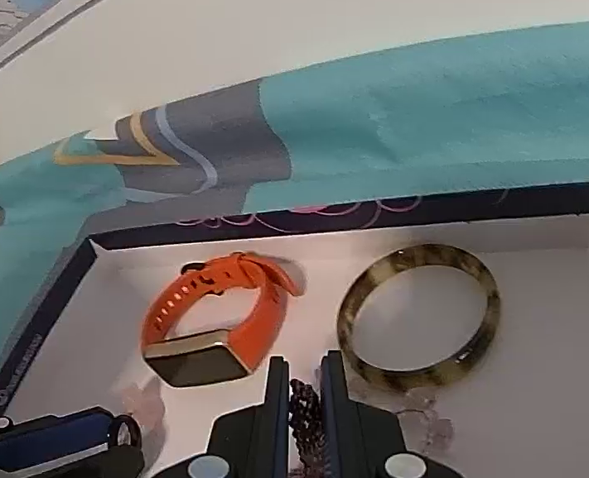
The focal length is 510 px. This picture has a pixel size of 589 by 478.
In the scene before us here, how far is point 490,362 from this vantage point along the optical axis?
0.158m

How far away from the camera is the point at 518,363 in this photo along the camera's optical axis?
0.501 ft

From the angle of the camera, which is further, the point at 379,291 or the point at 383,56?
the point at 383,56

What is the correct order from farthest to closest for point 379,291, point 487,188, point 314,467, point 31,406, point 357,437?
point 31,406
point 379,291
point 487,188
point 314,467
point 357,437

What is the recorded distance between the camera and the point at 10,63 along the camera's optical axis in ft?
1.260

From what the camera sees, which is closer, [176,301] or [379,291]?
[379,291]

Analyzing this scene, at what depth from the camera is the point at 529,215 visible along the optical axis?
16.9 centimetres

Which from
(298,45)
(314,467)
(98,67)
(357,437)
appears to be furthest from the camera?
(98,67)

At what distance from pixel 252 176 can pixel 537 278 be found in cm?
21.3

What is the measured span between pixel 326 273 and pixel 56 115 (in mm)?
329

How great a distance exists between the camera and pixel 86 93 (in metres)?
0.378

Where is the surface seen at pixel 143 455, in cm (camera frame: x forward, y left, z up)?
(19.3, 6.4, -9.1)

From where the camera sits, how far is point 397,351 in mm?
177

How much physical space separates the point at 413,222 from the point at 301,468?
0.345 feet

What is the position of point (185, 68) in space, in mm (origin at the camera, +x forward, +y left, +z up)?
(322, 73, 115)

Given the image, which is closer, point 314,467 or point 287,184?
point 314,467

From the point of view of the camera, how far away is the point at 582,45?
0.195 meters

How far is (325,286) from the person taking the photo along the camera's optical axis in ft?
0.703

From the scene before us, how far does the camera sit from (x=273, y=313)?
20.6 centimetres

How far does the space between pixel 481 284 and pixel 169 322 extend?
0.144 m

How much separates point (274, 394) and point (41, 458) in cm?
14.1

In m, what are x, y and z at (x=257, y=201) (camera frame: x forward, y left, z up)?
(0.286, 0.021, 0.021)

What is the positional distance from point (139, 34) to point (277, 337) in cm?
23.1
